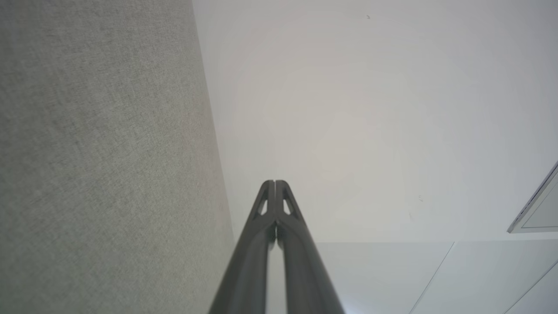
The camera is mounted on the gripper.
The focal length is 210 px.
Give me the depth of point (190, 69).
28.3 centimeters
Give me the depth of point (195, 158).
28.2 centimeters
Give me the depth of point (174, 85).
24.0 centimeters
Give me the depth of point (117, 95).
16.2 centimeters
